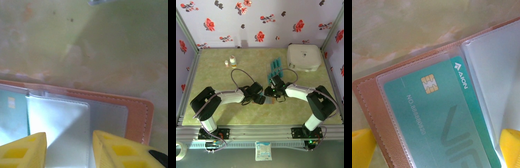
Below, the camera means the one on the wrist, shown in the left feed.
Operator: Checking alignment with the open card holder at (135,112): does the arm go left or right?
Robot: Going by the photo, right.
